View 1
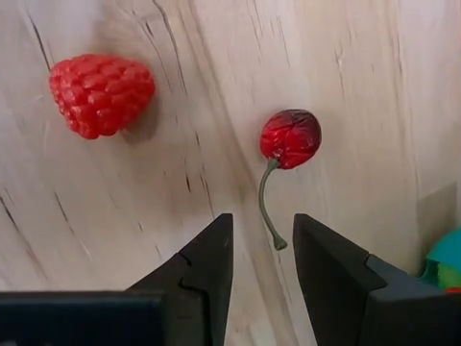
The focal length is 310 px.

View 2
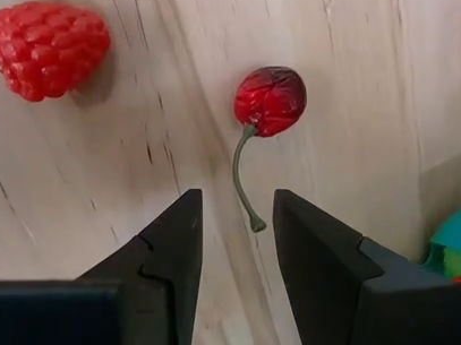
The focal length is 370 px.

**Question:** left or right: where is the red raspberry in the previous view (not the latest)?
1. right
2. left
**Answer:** 2

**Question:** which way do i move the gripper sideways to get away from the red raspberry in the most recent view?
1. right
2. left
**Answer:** 1

